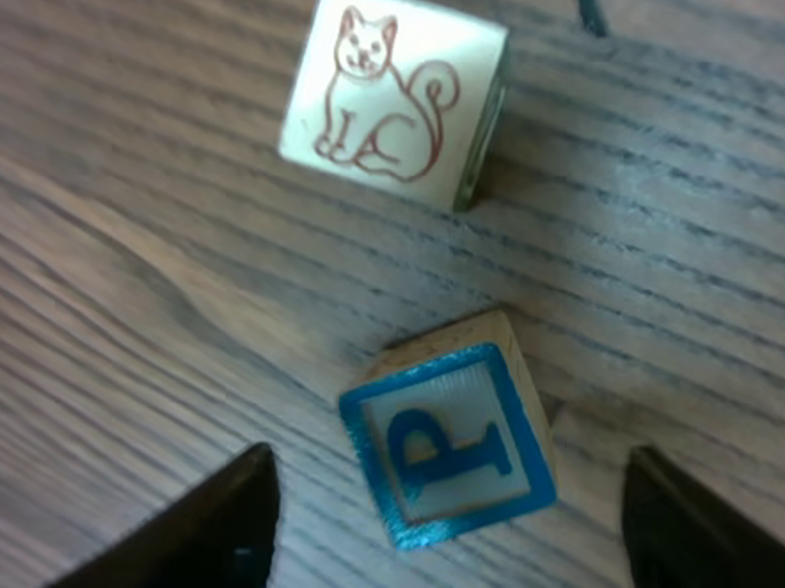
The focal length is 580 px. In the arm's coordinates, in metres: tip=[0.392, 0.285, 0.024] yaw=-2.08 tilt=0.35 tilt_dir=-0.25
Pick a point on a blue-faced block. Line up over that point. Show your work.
Blue-faced block: at (443, 416)
Going straight down, the gripper lands at: (446, 477)
Offset right in the image ≈ -0.001 m
Offset up in the image ≈ 0.010 m
Image right, in the arm's axes = (cos(yaw), sin(yaw)) = (cos(-2.08), sin(-2.08)) = (-0.487, -0.873)
Image up, in the arm's axes = (-sin(yaw), cos(yaw)) = (0.873, -0.487)
Move = offset right · image right + offset up · image up = -0.001 · (-0.487, -0.873) + 0.010 · (0.873, -0.487) = (0.009, -0.004) m
Goal = tip + move = (0.392, 0.285) + (0.009, -0.004) = (0.401, 0.281) m
Distance to move = √(0.009² + (-0.004)²) = 0.010 m
Lined up to begin with (within 0.02 m)? 0.010 < 0.02, so yes
